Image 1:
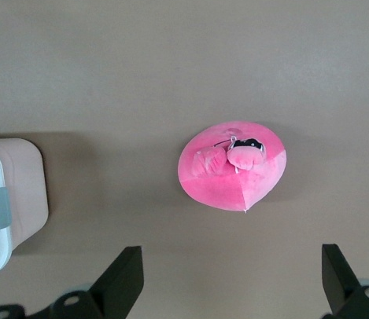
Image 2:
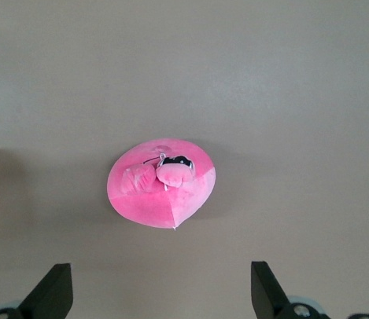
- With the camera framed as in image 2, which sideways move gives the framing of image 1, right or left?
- Left
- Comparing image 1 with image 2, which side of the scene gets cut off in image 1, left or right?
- Right
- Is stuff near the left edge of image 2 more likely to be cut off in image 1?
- No
